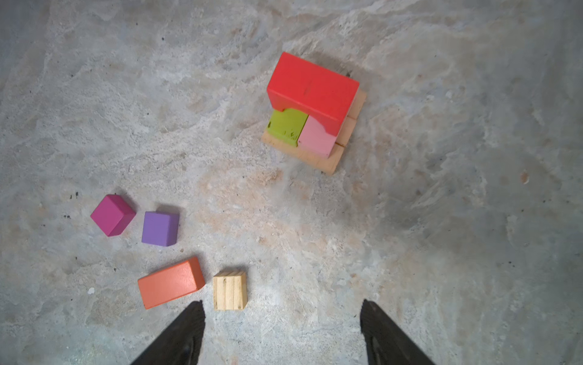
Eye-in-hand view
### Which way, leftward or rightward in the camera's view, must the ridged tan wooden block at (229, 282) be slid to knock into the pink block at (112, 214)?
leftward

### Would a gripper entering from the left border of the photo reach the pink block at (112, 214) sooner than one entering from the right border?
yes

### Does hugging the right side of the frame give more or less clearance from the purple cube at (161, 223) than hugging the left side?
more

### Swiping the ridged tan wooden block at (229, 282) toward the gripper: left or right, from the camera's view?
right

